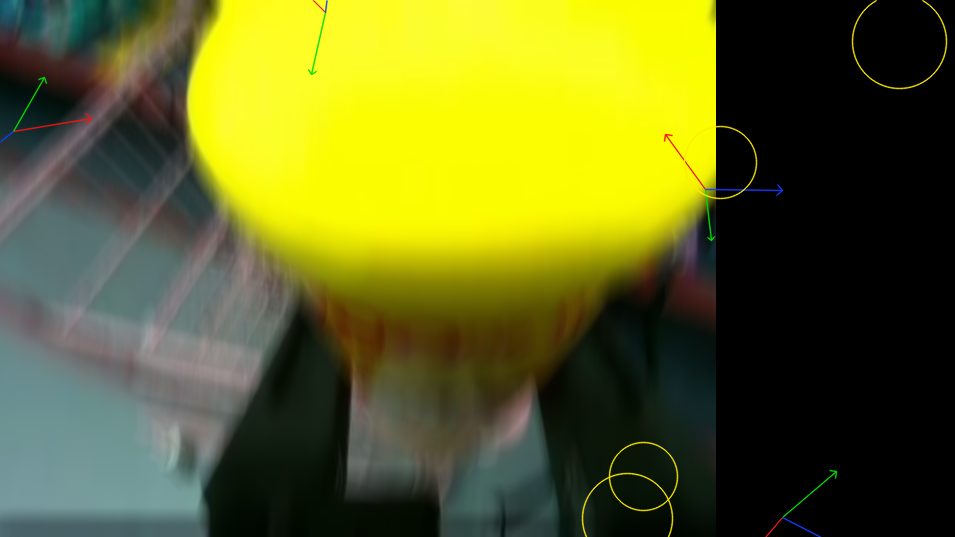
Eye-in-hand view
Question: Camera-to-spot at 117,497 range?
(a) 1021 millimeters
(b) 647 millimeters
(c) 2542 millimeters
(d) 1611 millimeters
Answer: a

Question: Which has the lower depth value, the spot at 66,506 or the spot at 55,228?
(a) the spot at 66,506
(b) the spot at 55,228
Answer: a

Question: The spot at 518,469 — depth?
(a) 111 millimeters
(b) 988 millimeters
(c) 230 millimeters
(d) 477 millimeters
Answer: b

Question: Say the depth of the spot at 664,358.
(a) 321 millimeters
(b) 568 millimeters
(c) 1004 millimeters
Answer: c

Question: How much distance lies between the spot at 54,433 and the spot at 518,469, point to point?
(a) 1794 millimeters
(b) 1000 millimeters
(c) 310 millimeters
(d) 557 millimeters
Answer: b

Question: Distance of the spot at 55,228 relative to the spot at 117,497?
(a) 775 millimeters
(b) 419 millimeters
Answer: a

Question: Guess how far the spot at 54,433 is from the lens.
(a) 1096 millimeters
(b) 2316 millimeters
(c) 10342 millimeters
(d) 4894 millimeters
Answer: a

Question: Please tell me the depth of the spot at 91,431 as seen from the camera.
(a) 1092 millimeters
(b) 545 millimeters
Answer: a

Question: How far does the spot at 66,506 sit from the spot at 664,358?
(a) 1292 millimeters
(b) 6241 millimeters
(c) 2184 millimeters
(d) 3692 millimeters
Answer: a

